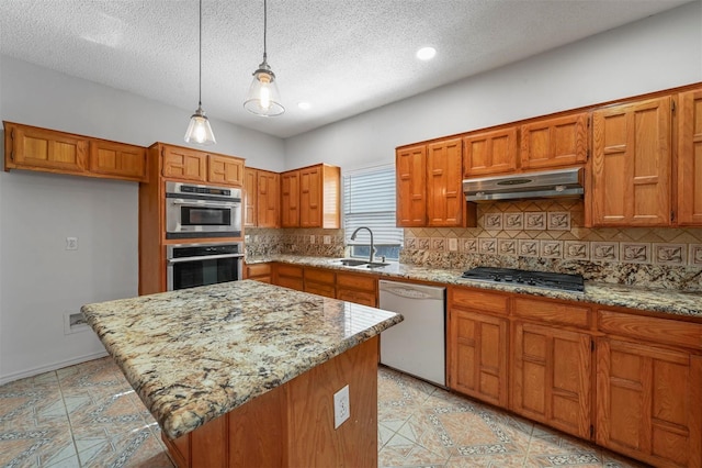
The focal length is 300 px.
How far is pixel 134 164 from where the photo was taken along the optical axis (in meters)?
3.11

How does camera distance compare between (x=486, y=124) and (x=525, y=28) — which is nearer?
(x=525, y=28)

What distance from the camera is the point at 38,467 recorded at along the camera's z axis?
171cm

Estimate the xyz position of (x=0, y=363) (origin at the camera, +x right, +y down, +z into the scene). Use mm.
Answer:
(-2984, 1097, 2572)

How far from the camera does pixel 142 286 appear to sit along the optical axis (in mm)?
3312

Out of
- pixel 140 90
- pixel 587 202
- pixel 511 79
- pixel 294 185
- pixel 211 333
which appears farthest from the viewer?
pixel 294 185

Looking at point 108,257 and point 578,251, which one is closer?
point 578,251

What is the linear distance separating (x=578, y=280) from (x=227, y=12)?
3.05 m

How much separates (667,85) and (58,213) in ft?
16.6

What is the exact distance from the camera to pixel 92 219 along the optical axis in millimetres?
3045

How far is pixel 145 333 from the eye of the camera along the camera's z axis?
109 centimetres

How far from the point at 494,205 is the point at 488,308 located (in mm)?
1011

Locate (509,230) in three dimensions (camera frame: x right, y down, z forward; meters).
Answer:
(1.40, -0.03, 2.66)

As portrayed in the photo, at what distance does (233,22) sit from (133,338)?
2.16 metres

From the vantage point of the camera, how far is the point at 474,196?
2514 millimetres

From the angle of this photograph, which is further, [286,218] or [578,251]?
[286,218]

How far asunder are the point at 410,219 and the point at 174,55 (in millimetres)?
2512

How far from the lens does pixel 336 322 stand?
123 centimetres

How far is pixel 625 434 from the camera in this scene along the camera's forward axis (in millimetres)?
1700

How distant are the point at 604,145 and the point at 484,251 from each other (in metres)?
1.18

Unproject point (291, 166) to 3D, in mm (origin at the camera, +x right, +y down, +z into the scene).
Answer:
(-940, -1061, 4750)

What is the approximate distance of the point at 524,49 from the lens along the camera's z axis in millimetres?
2488

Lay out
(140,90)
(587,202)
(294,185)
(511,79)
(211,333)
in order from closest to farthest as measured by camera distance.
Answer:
(211,333) → (587,202) → (511,79) → (140,90) → (294,185)
